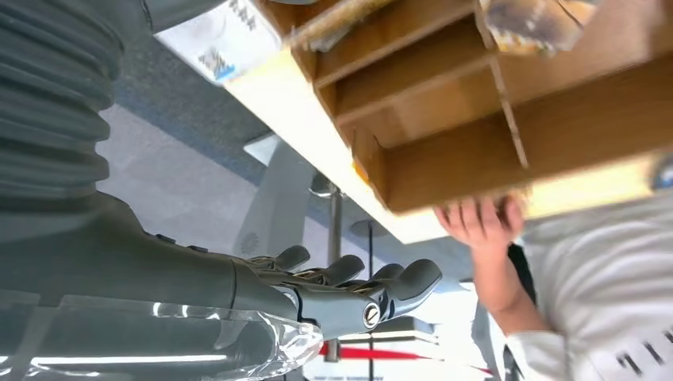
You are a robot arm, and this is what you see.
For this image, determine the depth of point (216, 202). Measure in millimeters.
2323 mm
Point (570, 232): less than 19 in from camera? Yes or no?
no
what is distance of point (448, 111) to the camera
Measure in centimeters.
24.8 cm
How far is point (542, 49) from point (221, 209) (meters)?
2.400 m
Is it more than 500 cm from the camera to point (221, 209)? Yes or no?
no
